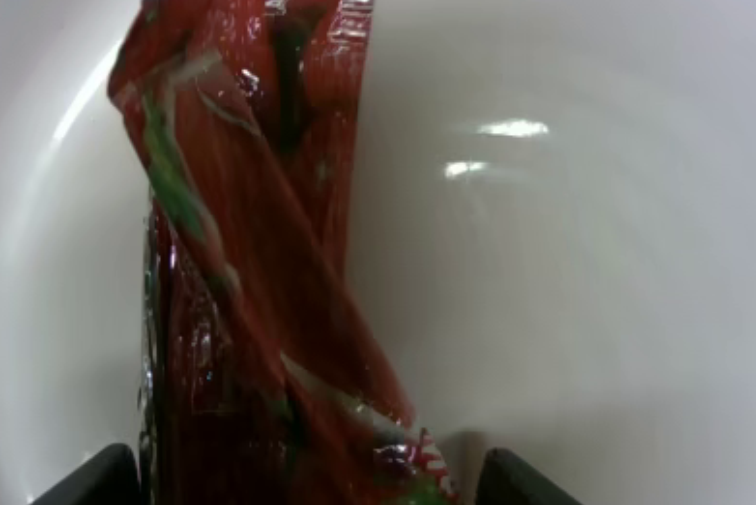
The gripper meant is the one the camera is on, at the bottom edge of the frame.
[request] sideways offset the white plate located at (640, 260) vs gripper
Tell me briefly.
[reply] Best guess: 5cm right.
[request] For the hand to aim right at the white plate, up or down according to its camera? Tell me briefly.
[reply] Up in the wrist-cam view.
[request] Going 3cm along the direction the fingers point: short of the white plate still? Yes or no?
[reply] No.
